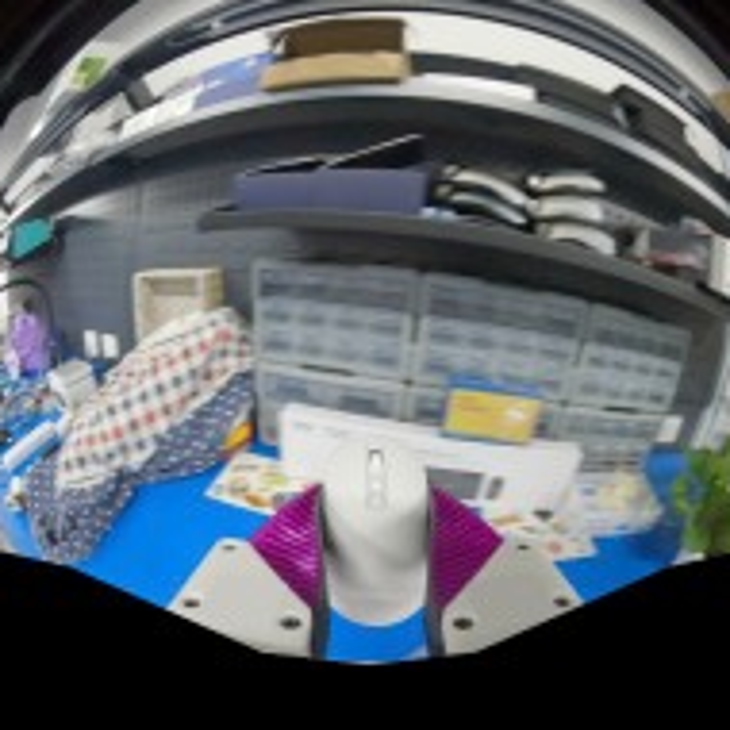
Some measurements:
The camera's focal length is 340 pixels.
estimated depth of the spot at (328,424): 21.7 inches
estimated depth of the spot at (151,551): 14.7 inches
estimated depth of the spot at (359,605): 5.3 inches
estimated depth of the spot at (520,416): 18.8 inches
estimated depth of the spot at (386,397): 23.0 inches
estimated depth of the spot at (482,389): 18.9 inches
